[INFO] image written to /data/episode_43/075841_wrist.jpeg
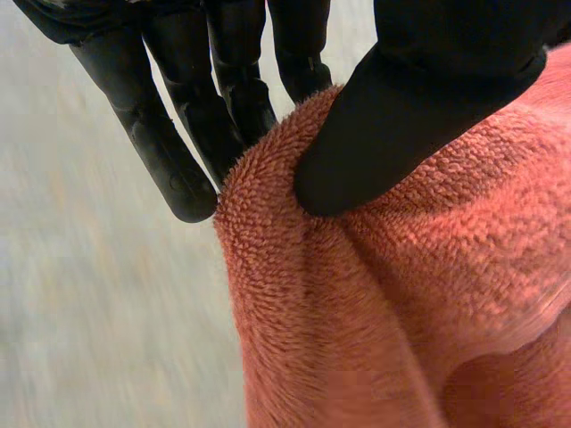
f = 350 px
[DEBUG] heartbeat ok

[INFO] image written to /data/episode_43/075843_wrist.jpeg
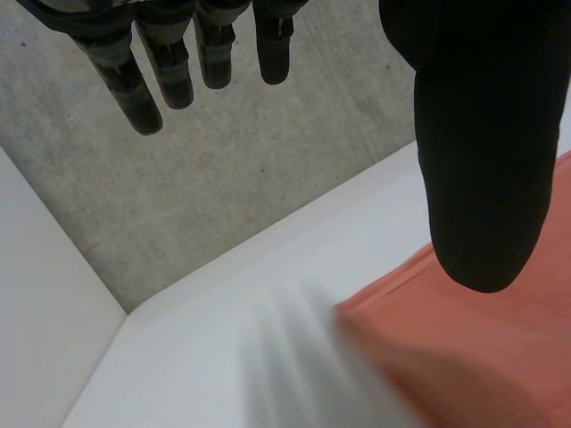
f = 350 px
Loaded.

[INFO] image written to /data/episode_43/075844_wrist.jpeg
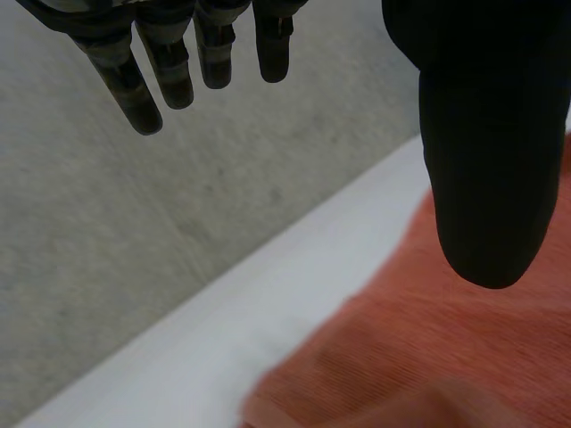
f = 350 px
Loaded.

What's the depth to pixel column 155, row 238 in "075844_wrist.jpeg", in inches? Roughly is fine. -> 24 inches.
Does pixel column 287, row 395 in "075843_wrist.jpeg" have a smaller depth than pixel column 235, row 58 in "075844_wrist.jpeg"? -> Yes.
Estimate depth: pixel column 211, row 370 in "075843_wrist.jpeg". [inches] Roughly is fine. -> 13 inches.
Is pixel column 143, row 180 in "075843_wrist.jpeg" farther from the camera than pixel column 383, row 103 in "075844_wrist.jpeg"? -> No.
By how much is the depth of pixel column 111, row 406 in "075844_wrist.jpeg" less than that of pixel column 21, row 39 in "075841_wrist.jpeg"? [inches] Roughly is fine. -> 9 inches.
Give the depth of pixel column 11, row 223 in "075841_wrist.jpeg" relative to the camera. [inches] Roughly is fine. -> 23 inches.
